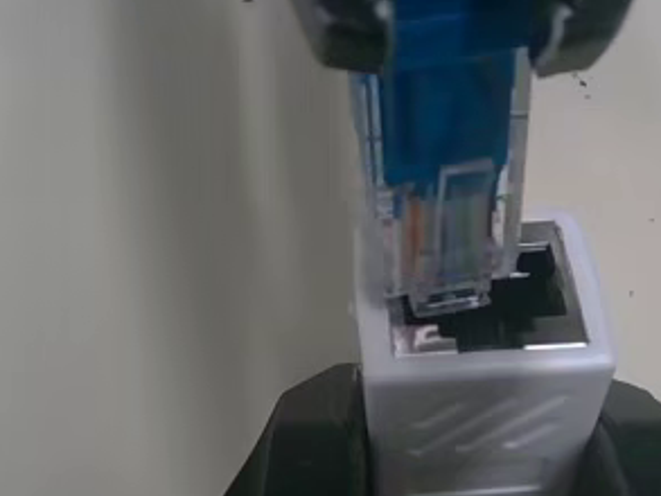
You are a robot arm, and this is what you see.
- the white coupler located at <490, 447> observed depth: 3.1 inches.
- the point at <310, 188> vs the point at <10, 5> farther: The point at <10, 5>.
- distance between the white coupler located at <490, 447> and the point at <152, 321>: 1.9 inches.
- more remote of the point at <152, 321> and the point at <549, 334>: The point at <152, 321>.
